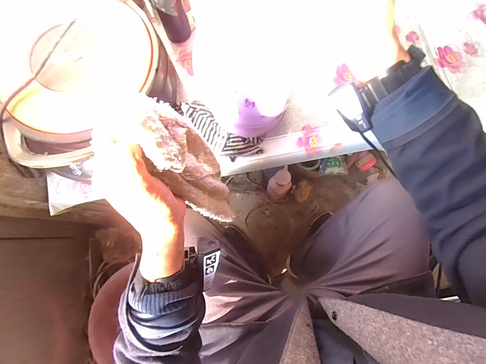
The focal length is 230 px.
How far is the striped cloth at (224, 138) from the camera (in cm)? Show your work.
Edge pixels: (175, 106), (258, 154)
Real size ≈ 22.0 cm
Size in the image = sqrt((258 - 175)^2 + (154 - 106)^2) = 96 px
Distance = focal length * real size / size in the image = 230 * 22.0 / 96 = 52.7 cm
